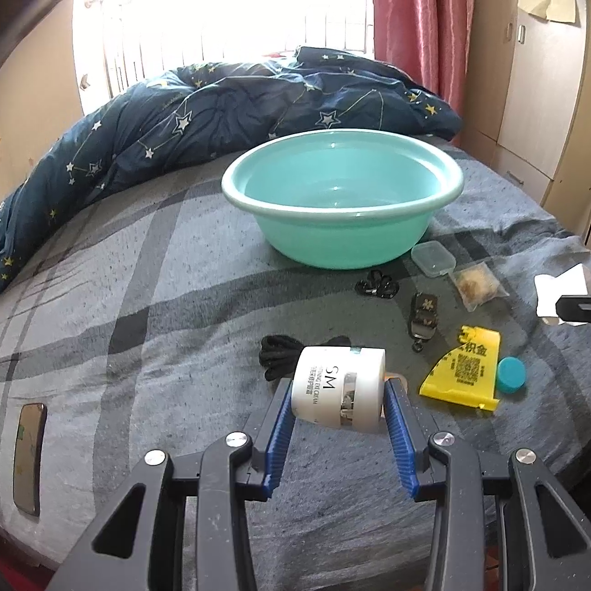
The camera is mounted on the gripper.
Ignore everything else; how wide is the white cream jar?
3.7cm
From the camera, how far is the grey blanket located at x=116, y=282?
30.2cm
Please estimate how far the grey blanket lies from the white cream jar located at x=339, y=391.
37.8cm
